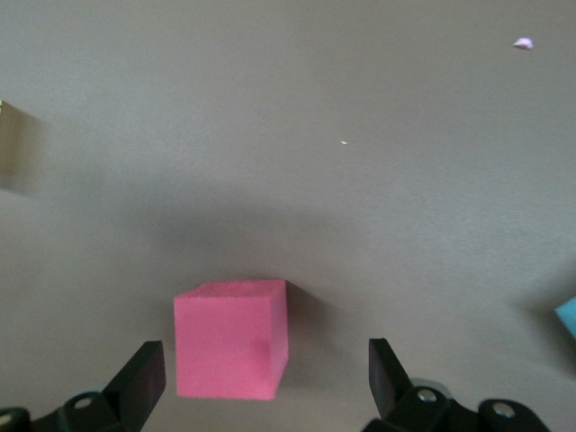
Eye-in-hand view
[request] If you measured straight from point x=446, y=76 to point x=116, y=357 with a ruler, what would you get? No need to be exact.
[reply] 33 cm
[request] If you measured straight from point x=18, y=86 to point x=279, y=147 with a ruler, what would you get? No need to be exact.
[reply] 23 cm
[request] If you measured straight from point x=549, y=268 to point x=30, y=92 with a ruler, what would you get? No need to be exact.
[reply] 42 cm
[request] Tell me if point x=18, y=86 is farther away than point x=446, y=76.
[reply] yes
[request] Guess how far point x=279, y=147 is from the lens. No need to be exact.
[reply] 26 cm
